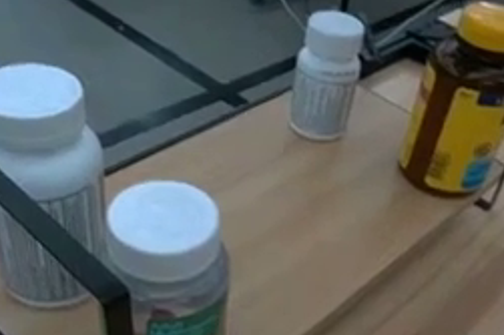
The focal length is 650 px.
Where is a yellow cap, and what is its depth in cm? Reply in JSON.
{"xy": [494, 25], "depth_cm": 43.0}
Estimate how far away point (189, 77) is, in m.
2.495
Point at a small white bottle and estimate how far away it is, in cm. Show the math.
Location: (326, 79)
Edges: (316, 140), (337, 11)
Size in pixels = sqrt((337 - 316)^2 + (140 - 11)^2) = 131 px
Actual size ≈ 10.2 cm
Distance from the camera = focal length * actual size / size in pixels = 650 * 10.2 / 131 = 50.6 cm
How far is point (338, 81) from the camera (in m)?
0.509
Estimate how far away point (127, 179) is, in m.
0.488
